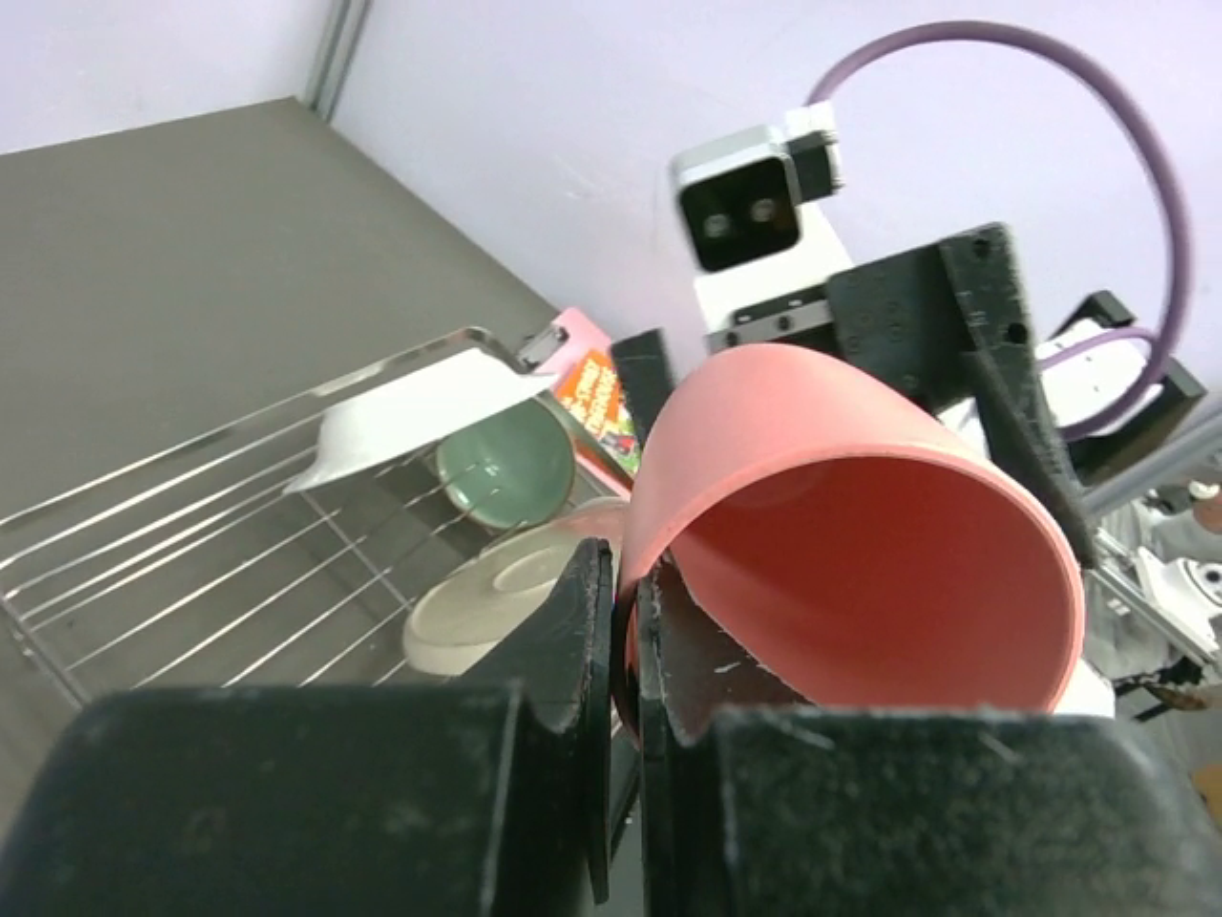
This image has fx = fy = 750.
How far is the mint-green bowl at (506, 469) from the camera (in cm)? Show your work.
Physical span ~ 11.4 cm
Opposite edges: (451, 499), (571, 444)
Apparent span = sqrt((571 - 451)**2 + (499 - 444)**2) = 132 px
Depth = focal length * physical span / apparent span = 750 * 11.4 / 132 = 64.8 cm
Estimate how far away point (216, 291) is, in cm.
66.2
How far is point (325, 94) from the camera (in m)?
0.915
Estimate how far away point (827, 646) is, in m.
0.168
